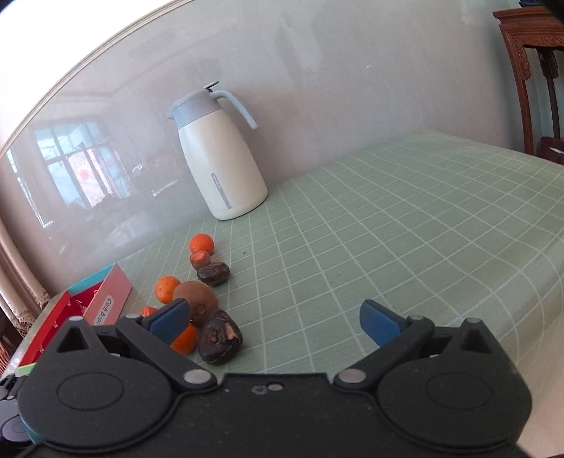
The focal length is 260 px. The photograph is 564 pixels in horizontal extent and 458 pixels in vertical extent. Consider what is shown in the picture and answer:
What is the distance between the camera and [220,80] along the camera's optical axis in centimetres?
50.4

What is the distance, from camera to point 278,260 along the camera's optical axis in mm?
325

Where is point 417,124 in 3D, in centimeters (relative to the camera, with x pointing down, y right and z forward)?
(-30.7, 37.8, 57.8)

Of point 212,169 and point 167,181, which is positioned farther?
point 167,181

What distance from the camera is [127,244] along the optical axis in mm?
643

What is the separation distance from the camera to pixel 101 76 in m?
0.45

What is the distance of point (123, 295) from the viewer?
39.5 cm

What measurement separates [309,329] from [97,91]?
703 millimetres

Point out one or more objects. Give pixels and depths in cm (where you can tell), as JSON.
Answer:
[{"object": "kiwi", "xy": [196, 305], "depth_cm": 24.9}, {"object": "wooden chair", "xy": [529, 70]}, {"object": "dark wrinkled fruit", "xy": [219, 336], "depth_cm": 20.8}, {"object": "lace curtain", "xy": [25, 296]}]

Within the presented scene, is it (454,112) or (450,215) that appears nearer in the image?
(450,215)

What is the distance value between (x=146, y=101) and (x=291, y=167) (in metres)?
0.39

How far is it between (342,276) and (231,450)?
8.95 inches

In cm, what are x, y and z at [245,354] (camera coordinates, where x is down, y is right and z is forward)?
(10.0, -2.7, 21.1)

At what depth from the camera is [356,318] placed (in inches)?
7.80

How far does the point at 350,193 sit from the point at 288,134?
0.826 feet

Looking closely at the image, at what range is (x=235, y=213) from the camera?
0.50m

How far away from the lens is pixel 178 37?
0.44 m

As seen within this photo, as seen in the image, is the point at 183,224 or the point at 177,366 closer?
the point at 177,366
